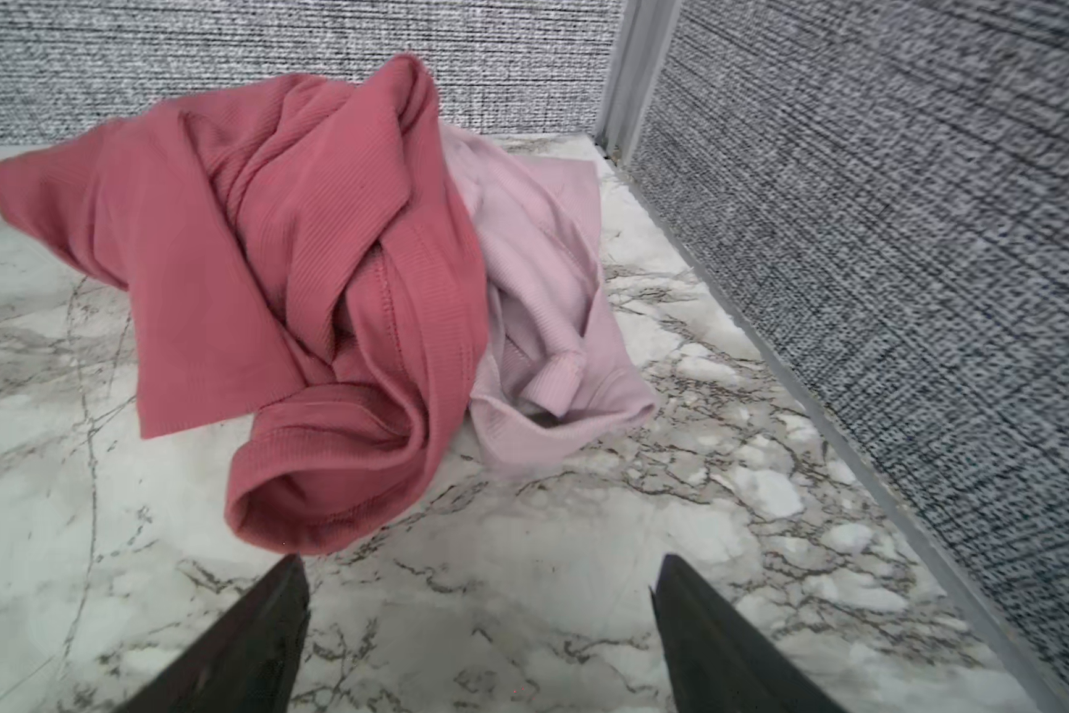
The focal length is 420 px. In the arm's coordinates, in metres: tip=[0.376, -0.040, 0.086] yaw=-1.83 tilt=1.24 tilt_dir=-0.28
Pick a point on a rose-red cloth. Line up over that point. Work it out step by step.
Rose-red cloth: at (270, 212)
Where the gripper would land: (468, 647)
Offset right in the picture ≈ -0.081 m
Offset up in the picture ≈ 0.113 m
Picture right, in the arm's axes = (cos(yaw), sin(yaw)) = (cos(-1.83), sin(-1.83)) = (-0.256, -0.967)
Picture up, in the arm's axes = (-sin(yaw), cos(yaw)) = (0.967, -0.256)
Move = offset right × picture right + offset up × picture up = -0.081 × (-0.256, -0.967) + 0.113 × (0.967, -0.256) = (0.130, 0.049) m
Goal = tip + move = (0.376, -0.040) + (0.130, 0.049) = (0.506, 0.009) m
Distance to move = √(0.130² + 0.049²) = 0.139 m
Lined up to begin with (within 0.02 m)? 0.139 ≥ 0.02, so no
